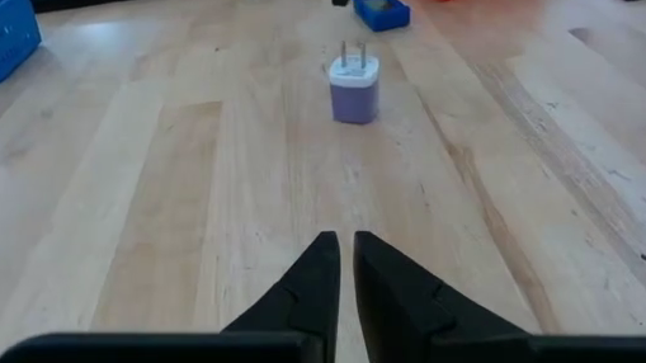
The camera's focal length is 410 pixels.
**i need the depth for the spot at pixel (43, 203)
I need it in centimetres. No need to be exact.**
Roughly 24cm from the viewpoint.

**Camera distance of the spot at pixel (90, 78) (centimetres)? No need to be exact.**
Close to 36cm.

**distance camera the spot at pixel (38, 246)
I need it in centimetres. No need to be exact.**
Close to 21cm.

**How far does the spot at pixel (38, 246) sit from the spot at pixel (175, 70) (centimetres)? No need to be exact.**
Somewhere around 19cm.

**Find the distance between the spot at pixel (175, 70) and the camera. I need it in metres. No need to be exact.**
The spot at pixel (175, 70) sits about 0.35m away.

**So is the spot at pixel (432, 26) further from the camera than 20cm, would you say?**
yep

